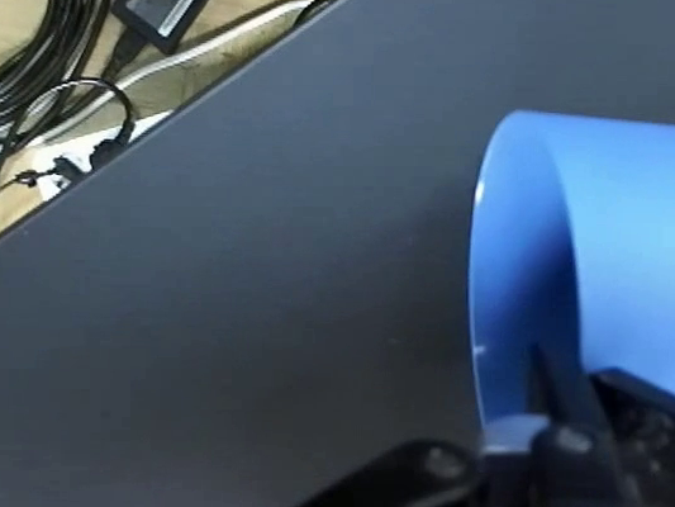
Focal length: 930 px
depth reading for the dark grey table at (237,312):
24.2 centimeters
range to pixel (467,5):
23.2 centimeters
pixel (416,134) z-depth:
23.6 centimeters
camera range to pixel (86,420):
24.6 centimeters
straight-line distance the dark grey table at (237,312) to pixel (584,374):
11.3 centimeters
